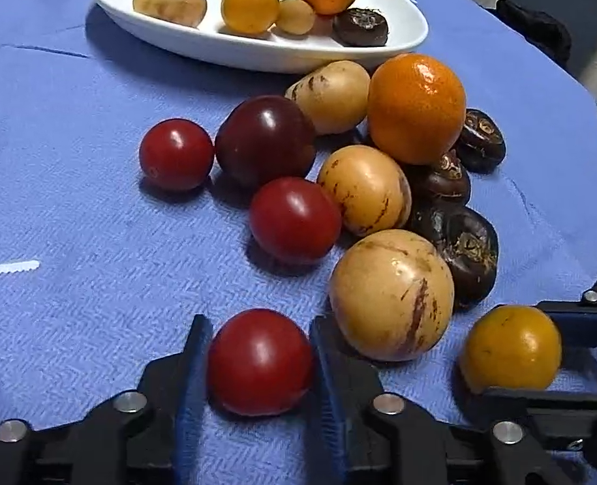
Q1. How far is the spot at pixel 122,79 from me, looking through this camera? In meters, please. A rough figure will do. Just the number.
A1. 0.20

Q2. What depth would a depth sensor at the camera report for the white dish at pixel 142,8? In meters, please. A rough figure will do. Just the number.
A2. 0.19

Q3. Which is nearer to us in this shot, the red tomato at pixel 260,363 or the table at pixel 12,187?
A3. red tomato

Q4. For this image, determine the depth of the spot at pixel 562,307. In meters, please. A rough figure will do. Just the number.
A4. 0.14

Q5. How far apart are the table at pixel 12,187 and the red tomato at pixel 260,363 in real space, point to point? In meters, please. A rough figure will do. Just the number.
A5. 0.13

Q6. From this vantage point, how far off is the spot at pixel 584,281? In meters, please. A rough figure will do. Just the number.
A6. 0.18

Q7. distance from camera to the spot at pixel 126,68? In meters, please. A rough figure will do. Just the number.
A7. 0.21

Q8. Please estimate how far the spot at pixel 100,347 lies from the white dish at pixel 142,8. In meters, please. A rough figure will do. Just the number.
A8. 0.19

